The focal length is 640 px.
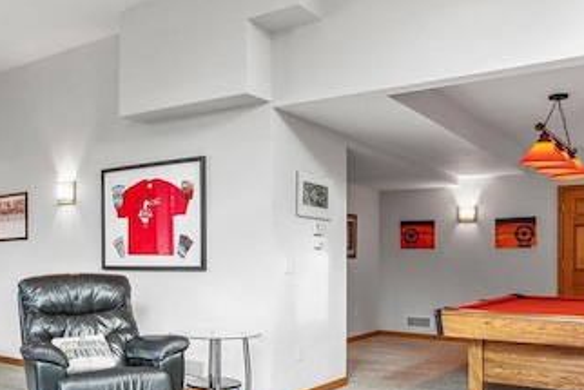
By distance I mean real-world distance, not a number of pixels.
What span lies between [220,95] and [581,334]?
303 cm

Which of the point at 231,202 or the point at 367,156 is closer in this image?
the point at 231,202

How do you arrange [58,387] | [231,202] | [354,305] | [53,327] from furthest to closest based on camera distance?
[354,305], [231,202], [53,327], [58,387]

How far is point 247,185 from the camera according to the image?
4.97 metres

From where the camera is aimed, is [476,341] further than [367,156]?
No

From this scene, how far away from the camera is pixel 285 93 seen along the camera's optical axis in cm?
486

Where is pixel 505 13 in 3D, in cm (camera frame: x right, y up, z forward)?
(124, 107, 414)

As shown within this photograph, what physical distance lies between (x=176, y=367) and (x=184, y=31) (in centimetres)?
254

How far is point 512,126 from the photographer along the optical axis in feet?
25.3

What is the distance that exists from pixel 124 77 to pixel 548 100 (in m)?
3.97

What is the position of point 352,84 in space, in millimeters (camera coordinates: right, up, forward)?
(395, 751, 4581)

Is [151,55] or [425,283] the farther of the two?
[425,283]

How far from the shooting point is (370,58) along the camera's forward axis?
454 centimetres

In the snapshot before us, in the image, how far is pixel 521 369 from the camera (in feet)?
16.9

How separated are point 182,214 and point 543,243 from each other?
5557 mm

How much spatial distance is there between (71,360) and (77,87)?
312cm

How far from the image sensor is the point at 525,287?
8931 mm

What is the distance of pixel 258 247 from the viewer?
4877 mm

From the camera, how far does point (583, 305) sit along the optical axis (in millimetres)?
6005

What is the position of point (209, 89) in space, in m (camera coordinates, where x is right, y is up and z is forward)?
(-0.62, 0.77, 4.75)

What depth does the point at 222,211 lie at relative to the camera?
5075 mm

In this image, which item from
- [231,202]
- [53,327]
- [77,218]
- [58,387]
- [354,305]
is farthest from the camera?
[354,305]

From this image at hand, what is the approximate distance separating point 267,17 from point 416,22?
1.00m
